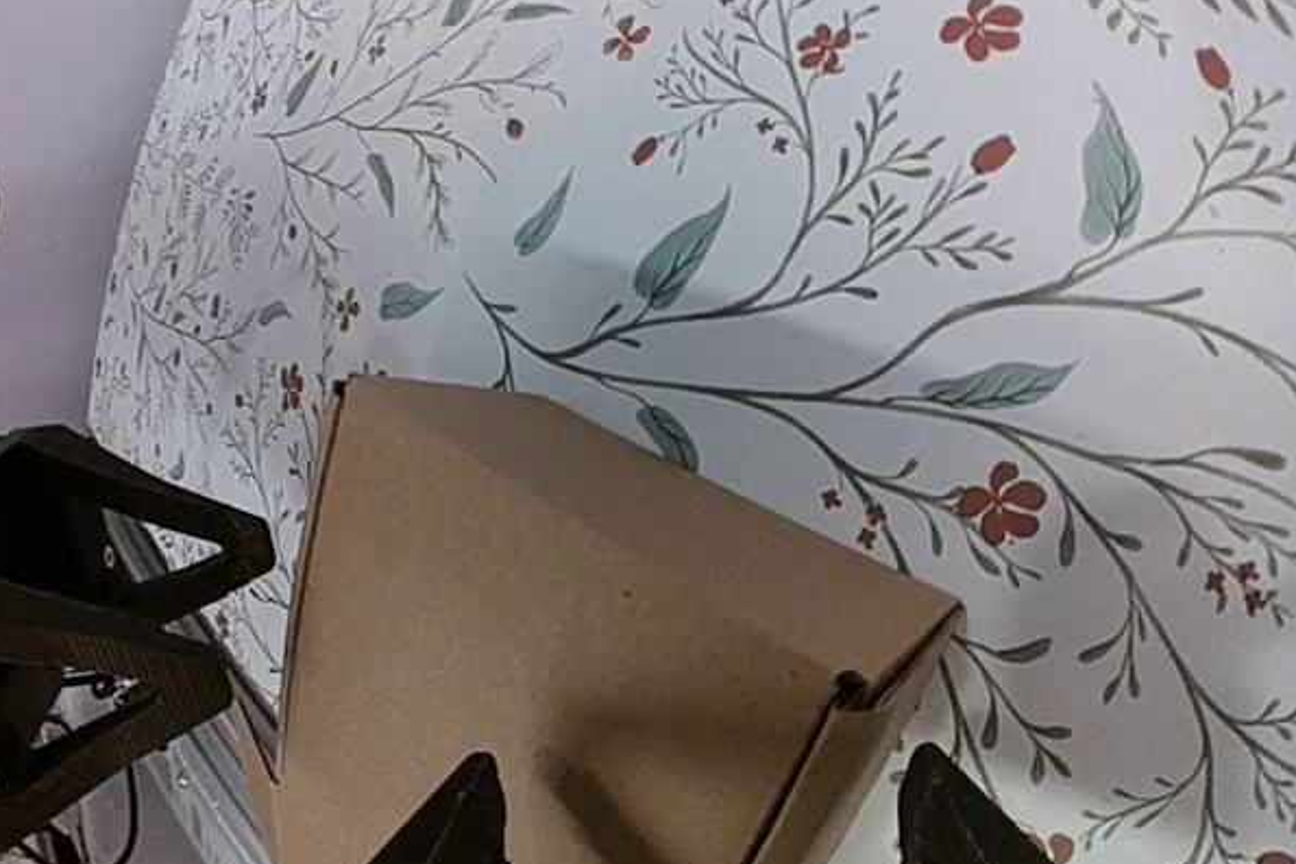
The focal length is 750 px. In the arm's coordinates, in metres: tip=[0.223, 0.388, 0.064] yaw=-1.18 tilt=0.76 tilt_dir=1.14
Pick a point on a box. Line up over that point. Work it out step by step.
Box: pixel (580, 651)
Going straight down, the gripper lands at: (700, 788)
Offset right in the picture: about -0.016 m
Offset up in the picture: about 0.019 m
Picture right, in the arm's axes = (cos(yaw), sin(yaw)) = (cos(-1.18), sin(-1.18)) = (0.381, -0.925)
Picture up, in the arm's axes = (-sin(yaw), cos(yaw)) = (0.925, 0.381)
Move = offset right * picture right + offset up * picture up = -0.016 * (0.381, -0.925) + 0.019 * (0.925, 0.381) = (0.011, 0.022) m
Target = tip + move = (0.223, 0.388) + (0.011, 0.022) = (0.234, 0.410) m
Length of the move = sqrt(0.011^2 + 0.022^2) = 0.025 m
Lined up before the move (within 0.02 m)? 0.025 >= 0.02, so no
